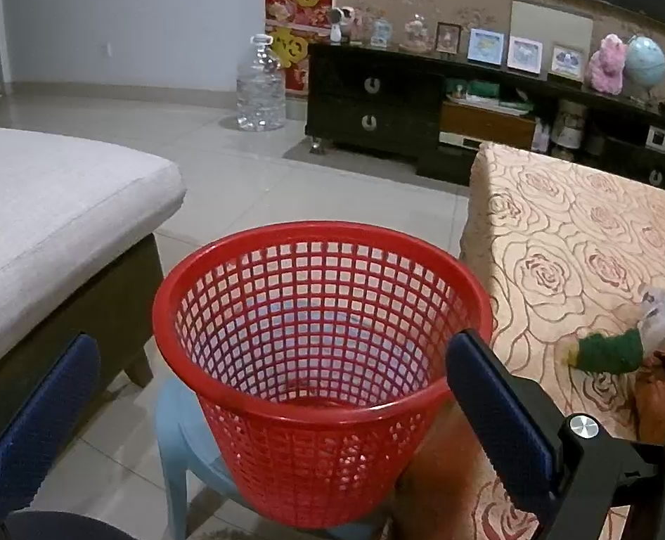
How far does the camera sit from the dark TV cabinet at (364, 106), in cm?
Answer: 148.6
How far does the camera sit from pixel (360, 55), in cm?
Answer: 138.5
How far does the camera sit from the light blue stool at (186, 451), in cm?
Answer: 37.7
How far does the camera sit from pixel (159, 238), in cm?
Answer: 112.5
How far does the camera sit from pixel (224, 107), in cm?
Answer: 210.6
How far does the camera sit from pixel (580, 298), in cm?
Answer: 38.8
